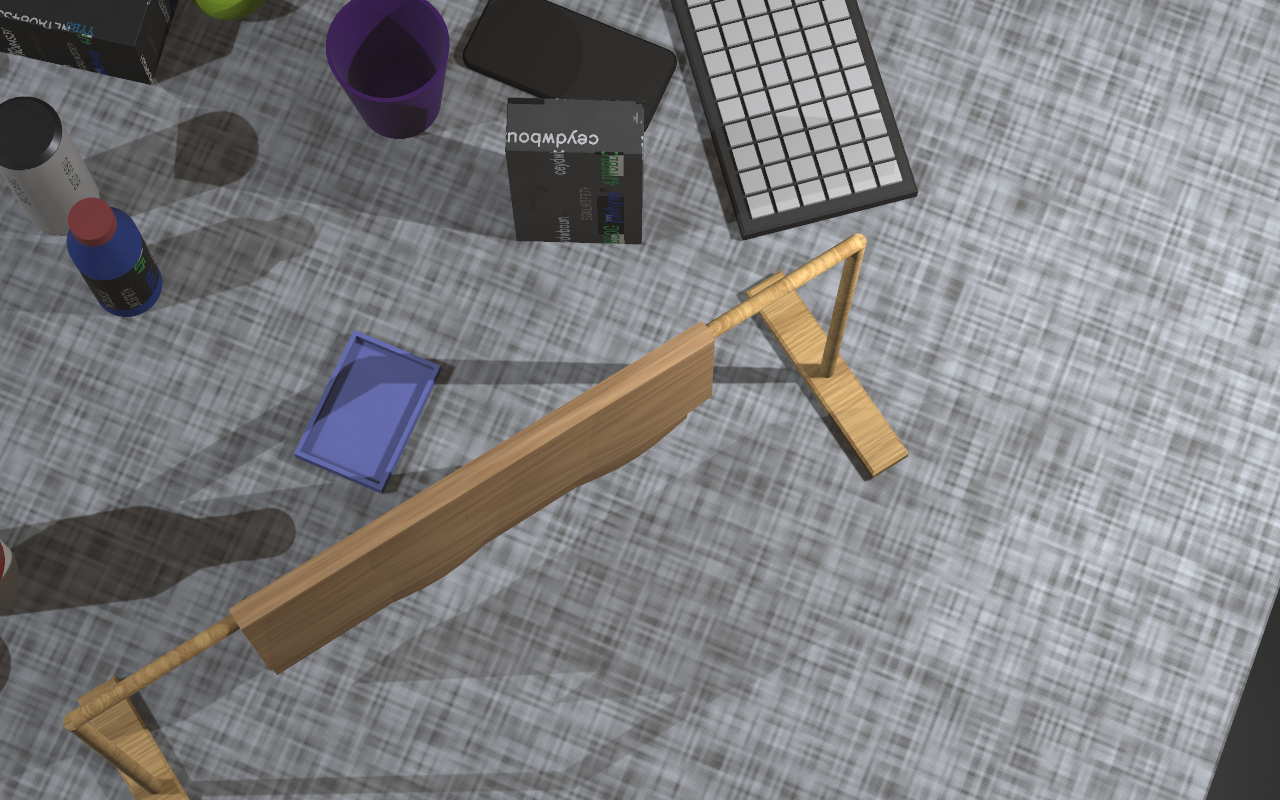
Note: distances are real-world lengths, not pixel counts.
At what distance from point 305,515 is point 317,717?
14.1cm

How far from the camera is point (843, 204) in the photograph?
1.82 m

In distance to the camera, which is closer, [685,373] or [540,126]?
[685,373]

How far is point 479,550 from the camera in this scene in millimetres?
1761

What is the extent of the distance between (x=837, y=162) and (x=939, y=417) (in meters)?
0.20

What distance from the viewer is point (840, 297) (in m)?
1.62

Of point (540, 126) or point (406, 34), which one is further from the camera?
point (406, 34)

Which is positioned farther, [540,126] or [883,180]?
[883,180]

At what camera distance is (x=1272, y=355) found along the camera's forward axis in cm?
180.3

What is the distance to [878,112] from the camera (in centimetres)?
184.0

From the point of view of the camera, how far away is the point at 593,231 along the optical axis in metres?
1.80

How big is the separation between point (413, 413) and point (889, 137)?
1.294 feet

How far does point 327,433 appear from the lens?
70.14 inches

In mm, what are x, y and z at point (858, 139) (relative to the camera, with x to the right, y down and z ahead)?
(157, -187, 1831)

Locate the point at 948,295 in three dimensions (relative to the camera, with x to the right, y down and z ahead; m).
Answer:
(0.219, -0.074, 1.815)

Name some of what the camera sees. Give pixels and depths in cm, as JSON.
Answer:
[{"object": "phone", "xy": [567, 55], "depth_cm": 185.9}, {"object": "cup", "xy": [390, 62], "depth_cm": 185.7}]

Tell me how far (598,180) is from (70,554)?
0.45m

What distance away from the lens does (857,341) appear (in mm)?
1805
